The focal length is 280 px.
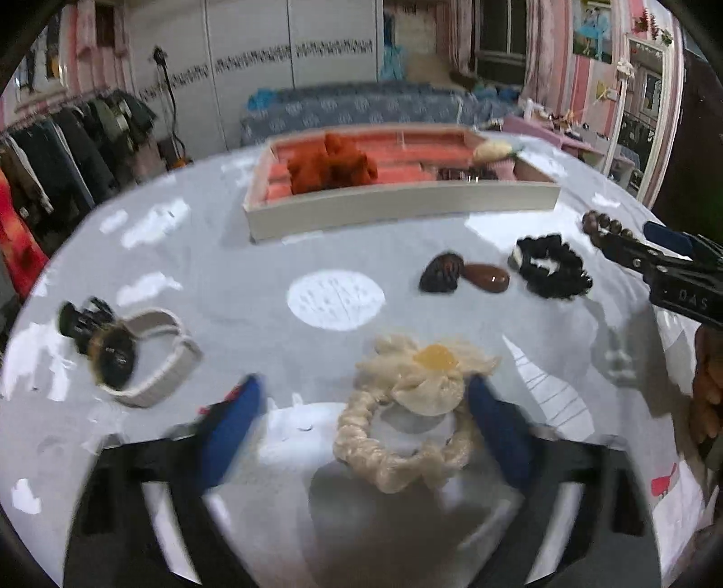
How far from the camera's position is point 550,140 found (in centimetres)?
118.9

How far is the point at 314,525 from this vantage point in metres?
0.085

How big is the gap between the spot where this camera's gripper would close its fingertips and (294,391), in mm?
36

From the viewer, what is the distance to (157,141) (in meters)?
2.084

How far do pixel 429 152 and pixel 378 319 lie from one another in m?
0.319

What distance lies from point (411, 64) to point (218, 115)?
2.436m

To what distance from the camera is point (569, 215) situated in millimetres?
250

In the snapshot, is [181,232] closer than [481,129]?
Yes

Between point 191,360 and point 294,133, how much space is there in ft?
4.705

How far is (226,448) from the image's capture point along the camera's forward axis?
0.236 ft

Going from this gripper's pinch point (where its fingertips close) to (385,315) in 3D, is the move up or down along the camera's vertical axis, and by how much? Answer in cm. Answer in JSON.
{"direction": "up", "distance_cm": 2.4}

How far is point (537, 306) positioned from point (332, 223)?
171 millimetres

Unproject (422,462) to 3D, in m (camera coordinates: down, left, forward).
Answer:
(0.061, -0.022, 0.088)

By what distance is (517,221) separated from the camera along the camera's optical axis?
236mm

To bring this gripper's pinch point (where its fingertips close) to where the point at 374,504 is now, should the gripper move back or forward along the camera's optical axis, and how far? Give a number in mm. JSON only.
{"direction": "back", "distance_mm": 38}

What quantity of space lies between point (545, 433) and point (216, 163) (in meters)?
0.541

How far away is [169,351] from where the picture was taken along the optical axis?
0.487 ft

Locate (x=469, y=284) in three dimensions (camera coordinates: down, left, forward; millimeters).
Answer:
(-8, -73, 179)

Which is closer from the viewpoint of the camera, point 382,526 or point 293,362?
point 382,526

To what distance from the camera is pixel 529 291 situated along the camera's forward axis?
172 millimetres

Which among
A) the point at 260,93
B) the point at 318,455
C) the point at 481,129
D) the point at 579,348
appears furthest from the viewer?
the point at 260,93

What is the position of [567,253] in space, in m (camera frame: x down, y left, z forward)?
(-0.035, -0.170, 0.182)

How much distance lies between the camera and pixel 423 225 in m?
0.232

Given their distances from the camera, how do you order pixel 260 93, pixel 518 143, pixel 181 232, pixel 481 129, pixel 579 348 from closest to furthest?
pixel 579 348 → pixel 181 232 → pixel 518 143 → pixel 481 129 → pixel 260 93

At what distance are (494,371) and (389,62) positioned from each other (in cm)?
376.1

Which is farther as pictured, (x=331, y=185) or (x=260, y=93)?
(x=260, y=93)

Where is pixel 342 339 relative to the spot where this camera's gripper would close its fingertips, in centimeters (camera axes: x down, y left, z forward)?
(-1.1, 1.1, 2.3)
